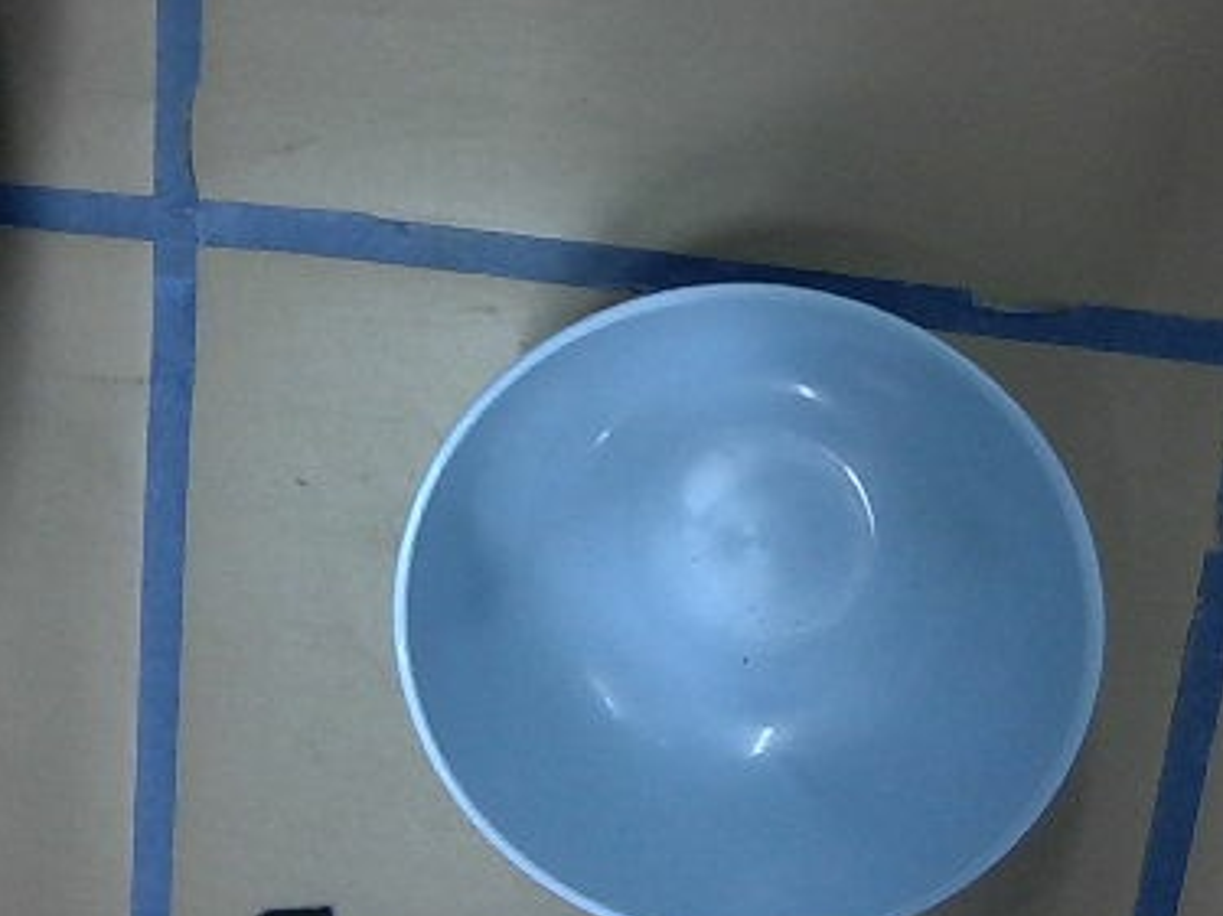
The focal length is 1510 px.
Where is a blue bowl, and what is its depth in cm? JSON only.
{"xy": [748, 572], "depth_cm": 33.8}
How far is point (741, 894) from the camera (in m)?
0.310
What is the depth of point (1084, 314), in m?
0.326
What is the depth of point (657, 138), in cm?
32.5
